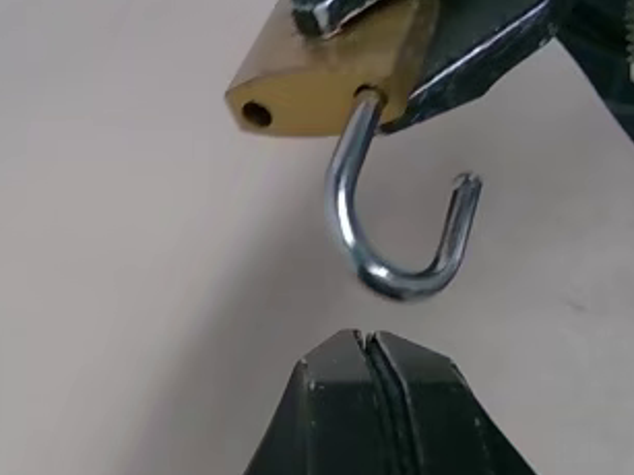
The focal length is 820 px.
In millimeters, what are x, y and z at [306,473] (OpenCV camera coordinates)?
(-1, 20, 66)

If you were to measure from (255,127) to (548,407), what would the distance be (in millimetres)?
189

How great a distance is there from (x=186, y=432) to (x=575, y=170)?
202mm

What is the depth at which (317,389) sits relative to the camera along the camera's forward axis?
0.07 m

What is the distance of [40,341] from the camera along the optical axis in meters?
0.27

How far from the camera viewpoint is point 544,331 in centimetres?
28.9

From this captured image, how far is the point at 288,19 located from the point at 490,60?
2.6cm

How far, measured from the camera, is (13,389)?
25.6 cm

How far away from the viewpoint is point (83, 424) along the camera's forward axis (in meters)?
0.25

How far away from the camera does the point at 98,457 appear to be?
0.24 metres

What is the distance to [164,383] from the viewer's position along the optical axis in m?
0.26

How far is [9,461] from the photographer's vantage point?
237mm

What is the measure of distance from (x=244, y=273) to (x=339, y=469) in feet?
0.78

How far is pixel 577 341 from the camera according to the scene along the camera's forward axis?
286 mm

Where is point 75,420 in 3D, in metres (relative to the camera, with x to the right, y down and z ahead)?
(-0.075, 0.057, 0.250)

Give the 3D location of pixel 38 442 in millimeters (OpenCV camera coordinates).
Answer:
(-85, 62, 242)

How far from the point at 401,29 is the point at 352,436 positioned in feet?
0.16
